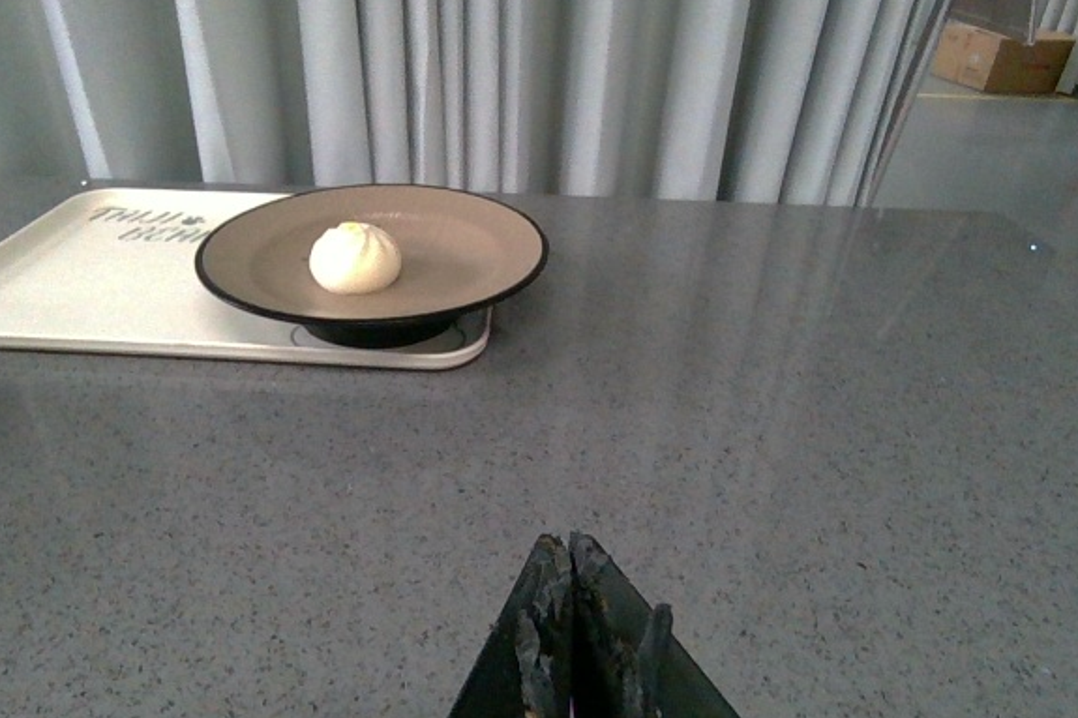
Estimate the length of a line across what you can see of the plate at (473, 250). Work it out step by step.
Physical size ≈ 21.4 cm
Edge pixels: (195, 265), (542, 265)
Apparent size = 542 - 195 = 347 px
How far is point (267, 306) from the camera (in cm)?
41.0
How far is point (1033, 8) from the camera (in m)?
0.91
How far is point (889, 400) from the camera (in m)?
0.44
